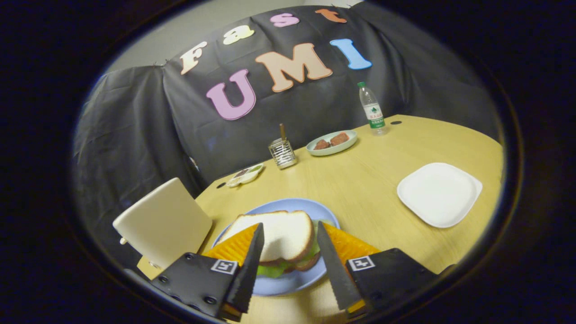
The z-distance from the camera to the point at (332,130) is 818 millimetres.
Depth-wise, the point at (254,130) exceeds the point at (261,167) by 199 millimetres.
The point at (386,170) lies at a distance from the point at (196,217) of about 442 millimetres.
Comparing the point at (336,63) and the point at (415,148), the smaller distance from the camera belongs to the point at (415,148).
